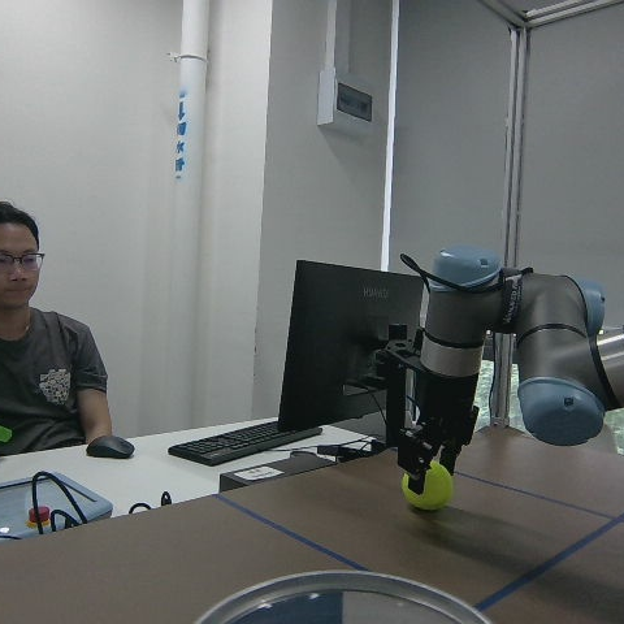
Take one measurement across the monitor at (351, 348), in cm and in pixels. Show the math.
True span ≈ 31.7 cm
Edge pixels: (343, 421), (360, 268)
Span in the image = √((360 − 343)² + (421 − 268)²) = 154 px
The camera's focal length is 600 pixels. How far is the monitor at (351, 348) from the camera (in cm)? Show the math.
Distance from the camera = focal length × true span / span in the image = 600 × 31.7 / 154 = 123.5 cm
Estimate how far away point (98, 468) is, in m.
1.25
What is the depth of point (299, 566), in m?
0.64
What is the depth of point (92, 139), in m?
2.64
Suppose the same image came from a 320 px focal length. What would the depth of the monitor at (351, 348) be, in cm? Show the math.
Distance from the camera = focal length × true span / span in the image = 320 × 31.7 / 154 = 65.9 cm
